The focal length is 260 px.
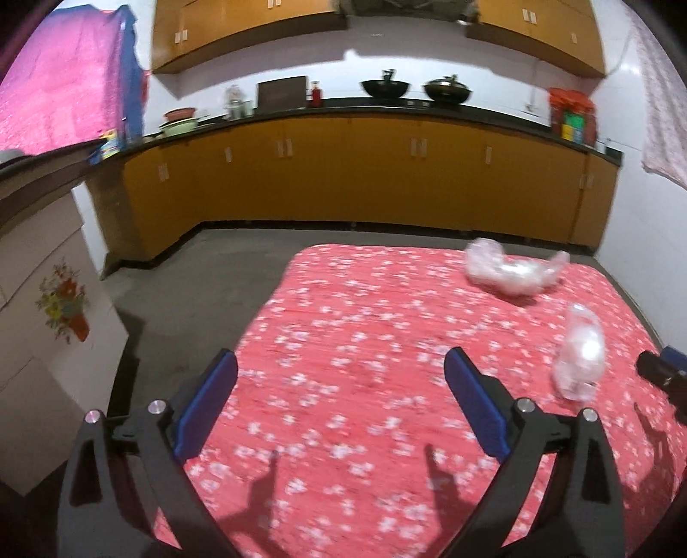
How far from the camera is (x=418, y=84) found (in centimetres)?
142.2

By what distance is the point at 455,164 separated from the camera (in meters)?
1.250

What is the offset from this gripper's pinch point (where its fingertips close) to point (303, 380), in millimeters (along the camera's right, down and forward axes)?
(-31, 45, 69)

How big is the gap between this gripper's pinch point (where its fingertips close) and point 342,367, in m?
0.087

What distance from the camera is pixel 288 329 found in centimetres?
24.9

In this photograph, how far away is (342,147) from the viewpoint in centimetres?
131.1

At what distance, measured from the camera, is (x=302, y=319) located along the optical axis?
0.856 feet

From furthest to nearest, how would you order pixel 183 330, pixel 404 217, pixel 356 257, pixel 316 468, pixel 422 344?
pixel 404 217, pixel 183 330, pixel 356 257, pixel 422 344, pixel 316 468

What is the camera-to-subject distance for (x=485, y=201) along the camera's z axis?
1.324m

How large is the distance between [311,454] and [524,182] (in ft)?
5.454

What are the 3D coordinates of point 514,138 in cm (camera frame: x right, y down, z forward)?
(95.3, -79.3, 107.7)

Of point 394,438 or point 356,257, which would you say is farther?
point 356,257

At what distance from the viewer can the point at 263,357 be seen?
22.0 cm

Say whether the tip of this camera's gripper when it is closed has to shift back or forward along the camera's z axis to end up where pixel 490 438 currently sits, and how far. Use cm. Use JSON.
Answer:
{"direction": "back", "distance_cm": 6.7}

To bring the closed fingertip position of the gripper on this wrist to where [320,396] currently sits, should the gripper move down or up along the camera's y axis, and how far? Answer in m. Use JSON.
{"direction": "down", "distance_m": 0.053}

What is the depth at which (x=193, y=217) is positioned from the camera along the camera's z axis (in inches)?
64.05

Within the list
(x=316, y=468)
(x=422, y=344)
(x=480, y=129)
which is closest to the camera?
(x=316, y=468)

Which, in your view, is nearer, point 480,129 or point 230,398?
point 230,398

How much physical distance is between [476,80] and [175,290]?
236.3cm

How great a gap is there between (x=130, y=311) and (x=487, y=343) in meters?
1.459

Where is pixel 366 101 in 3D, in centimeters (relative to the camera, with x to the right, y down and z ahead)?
(16.4, -127.4, 154.9)

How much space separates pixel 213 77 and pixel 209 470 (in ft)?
8.298

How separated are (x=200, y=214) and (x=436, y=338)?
192.3 centimetres

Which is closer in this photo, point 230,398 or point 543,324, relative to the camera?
point 230,398

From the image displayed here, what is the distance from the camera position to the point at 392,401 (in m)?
0.180

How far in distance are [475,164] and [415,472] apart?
149.7cm

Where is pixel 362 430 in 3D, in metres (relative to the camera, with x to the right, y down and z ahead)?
(0.013, 0.104, 0.161)
